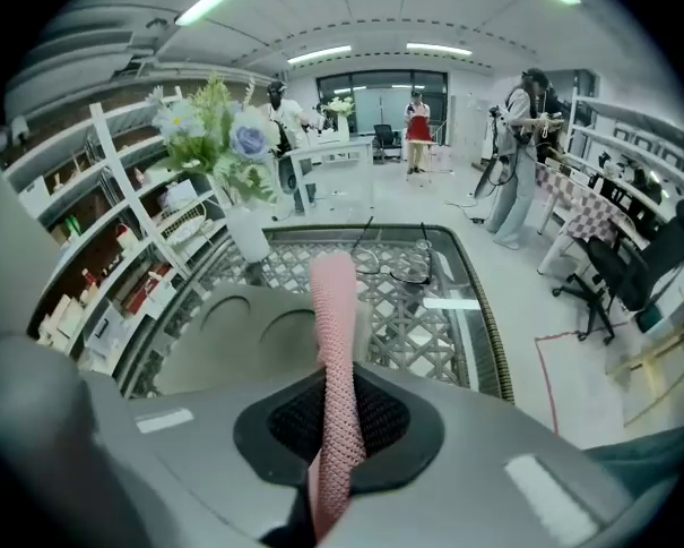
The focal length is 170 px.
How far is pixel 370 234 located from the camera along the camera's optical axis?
36.4 centimetres

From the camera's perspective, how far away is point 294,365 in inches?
5.99

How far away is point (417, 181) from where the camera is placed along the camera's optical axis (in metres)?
2.535

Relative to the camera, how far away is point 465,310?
8.35 inches

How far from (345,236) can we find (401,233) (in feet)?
0.406

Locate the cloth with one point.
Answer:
(335,323)

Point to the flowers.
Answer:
[215, 123]

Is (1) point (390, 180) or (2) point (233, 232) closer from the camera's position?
(2) point (233, 232)

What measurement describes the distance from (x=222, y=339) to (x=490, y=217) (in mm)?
2053

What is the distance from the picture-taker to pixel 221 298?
22.0 centimetres

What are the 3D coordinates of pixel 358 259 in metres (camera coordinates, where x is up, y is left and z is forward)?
(0.027, -0.032, 0.321)

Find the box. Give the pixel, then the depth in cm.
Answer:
(226,334), 18.0 cm

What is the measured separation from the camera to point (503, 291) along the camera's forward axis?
0.905 meters

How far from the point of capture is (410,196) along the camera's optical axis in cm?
210.3

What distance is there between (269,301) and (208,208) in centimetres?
260.6

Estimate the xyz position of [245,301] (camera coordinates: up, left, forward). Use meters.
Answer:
(-0.037, 0.129, 0.211)

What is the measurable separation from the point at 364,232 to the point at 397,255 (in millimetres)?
98

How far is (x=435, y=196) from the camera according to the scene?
205.0cm

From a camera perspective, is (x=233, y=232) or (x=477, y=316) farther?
(x=233, y=232)

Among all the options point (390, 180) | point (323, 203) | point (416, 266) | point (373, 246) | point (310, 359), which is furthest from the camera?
point (390, 180)
